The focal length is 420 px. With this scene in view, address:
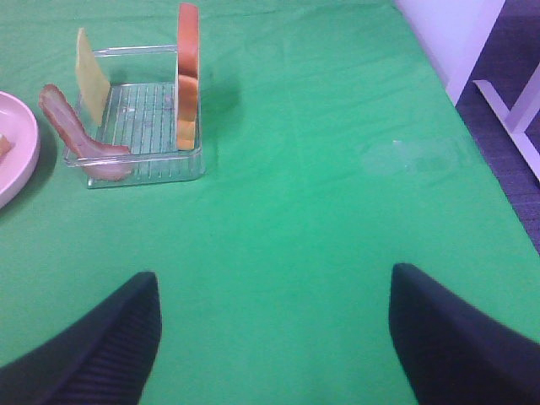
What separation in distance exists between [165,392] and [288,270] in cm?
13.8

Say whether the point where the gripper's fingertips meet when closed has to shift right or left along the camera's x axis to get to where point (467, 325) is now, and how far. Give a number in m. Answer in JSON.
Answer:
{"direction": "right", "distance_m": 0.039}

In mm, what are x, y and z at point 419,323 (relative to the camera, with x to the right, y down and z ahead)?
(36, 32, 101)

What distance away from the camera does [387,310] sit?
360 mm

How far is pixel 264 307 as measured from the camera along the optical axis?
360 mm

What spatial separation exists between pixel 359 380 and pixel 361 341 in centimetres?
3.0

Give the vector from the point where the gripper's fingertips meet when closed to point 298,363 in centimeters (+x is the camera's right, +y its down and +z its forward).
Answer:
(2.2, 10.6, 21.2)

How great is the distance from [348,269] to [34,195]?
1.054 ft

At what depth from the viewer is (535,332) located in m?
0.350

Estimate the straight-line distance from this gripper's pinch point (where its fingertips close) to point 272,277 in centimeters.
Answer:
26.2

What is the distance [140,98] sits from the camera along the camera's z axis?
531 millimetres

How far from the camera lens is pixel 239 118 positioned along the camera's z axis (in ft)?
1.671

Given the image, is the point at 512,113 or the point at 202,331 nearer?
the point at 202,331

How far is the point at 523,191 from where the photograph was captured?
54.40 inches

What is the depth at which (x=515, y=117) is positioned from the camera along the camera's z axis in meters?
1.479

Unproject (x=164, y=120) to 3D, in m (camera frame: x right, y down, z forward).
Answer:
(-0.126, -0.081, 0.506)

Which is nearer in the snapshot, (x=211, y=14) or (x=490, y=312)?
(x=490, y=312)

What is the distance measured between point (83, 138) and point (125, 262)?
137 millimetres

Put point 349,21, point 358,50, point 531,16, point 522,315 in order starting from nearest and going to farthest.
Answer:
point 522,315 < point 358,50 < point 349,21 < point 531,16

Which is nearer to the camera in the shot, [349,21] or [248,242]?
[248,242]

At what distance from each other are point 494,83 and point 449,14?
1.280 meters

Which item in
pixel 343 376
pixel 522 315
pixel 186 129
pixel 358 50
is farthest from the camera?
pixel 358 50

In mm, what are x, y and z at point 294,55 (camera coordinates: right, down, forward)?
(35, -185, 593)

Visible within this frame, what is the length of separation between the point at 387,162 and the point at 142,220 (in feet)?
0.879

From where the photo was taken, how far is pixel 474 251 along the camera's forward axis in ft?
1.305

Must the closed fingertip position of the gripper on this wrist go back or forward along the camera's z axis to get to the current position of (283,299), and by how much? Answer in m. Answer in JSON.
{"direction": "forward", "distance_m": 0.244}

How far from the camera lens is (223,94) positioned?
53.7cm
